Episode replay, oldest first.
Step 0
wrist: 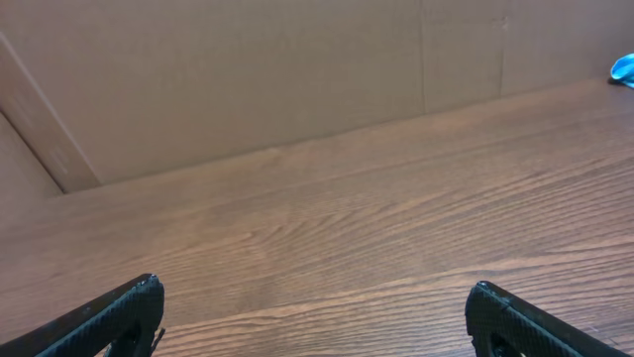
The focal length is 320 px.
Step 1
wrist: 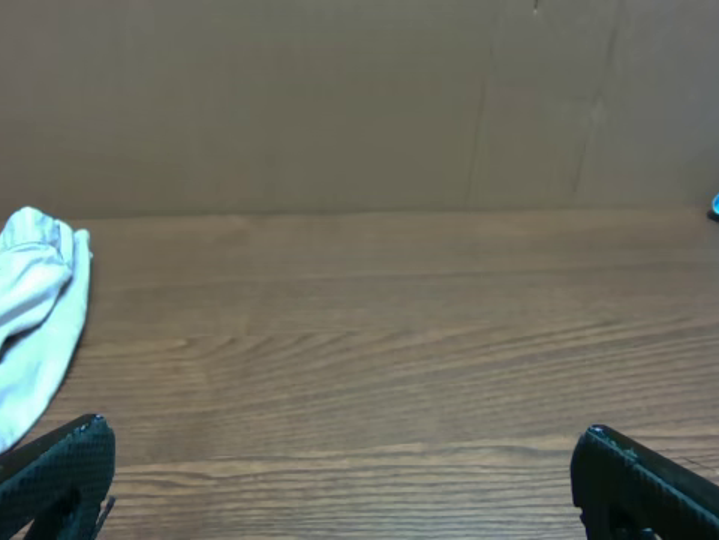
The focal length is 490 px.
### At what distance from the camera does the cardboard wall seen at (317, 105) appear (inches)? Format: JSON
{"answer_in": 21.9}

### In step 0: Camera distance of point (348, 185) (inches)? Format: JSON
{"answer_in": 17.7}

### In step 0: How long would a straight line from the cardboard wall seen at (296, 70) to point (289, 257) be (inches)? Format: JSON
{"answer_in": 13.3}

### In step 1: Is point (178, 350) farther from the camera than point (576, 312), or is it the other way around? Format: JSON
{"answer": "point (576, 312)"}

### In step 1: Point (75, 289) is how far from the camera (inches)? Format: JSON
{"answer_in": 16.1}

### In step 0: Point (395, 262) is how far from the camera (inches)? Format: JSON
{"answer_in": 12.4}

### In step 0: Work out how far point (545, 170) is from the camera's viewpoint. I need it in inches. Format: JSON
{"answer_in": 15.4}

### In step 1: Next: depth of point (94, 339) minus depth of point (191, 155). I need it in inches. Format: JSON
{"answer_in": -7.2}

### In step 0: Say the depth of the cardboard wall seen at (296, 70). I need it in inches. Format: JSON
{"answer_in": 21.8}

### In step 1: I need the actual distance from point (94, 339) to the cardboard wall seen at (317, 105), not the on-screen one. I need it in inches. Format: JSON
{"answer_in": 13.4}

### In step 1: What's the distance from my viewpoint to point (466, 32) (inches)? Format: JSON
{"answer_in": 21.1}

